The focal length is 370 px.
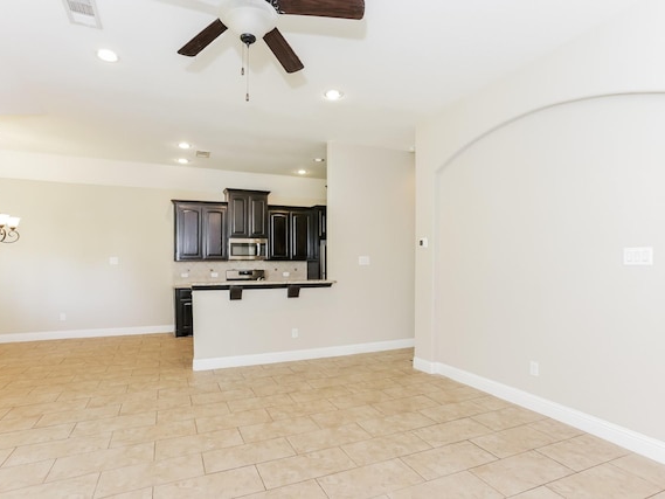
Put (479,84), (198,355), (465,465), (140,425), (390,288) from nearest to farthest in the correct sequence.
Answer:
(465,465), (140,425), (479,84), (198,355), (390,288)

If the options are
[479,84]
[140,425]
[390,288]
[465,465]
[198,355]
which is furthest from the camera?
[390,288]

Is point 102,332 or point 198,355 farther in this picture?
point 102,332

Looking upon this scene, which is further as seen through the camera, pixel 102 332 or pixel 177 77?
pixel 102 332

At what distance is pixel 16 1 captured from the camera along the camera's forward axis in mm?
2271

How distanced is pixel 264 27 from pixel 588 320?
2920 millimetres

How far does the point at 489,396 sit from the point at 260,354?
8.41ft

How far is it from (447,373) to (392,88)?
2.97 meters

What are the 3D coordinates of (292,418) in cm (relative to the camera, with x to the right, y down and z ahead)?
(-32, 137, 298)

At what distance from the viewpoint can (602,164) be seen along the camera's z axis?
265cm

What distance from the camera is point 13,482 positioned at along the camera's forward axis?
210 centimetres

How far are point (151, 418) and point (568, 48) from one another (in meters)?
4.28

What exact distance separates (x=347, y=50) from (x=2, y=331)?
6.40 metres

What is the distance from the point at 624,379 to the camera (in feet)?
8.26

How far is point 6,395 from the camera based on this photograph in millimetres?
3442

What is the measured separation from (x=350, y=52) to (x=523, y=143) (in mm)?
1672

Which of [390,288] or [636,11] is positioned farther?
[390,288]

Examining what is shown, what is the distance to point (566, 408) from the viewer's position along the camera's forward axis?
2.88 metres

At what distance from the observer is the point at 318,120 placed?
13.9 ft

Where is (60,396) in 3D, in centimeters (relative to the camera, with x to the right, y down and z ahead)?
(-254, 137, 342)

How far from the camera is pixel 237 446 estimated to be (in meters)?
2.52

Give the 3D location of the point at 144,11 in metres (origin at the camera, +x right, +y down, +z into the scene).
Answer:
(-1.21, -1.53, 2.36)

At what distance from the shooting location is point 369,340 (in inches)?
201
